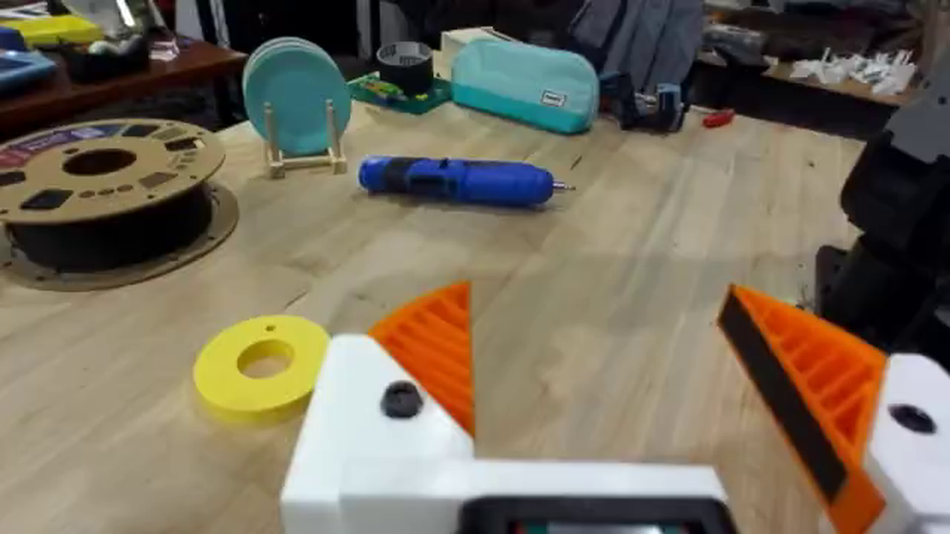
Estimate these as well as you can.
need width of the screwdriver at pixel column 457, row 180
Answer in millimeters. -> 44
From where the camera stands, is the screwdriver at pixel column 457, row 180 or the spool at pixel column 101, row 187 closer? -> spool
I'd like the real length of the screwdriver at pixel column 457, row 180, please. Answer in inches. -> 8.2
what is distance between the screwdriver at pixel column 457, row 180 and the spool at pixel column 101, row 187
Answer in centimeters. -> 30.9
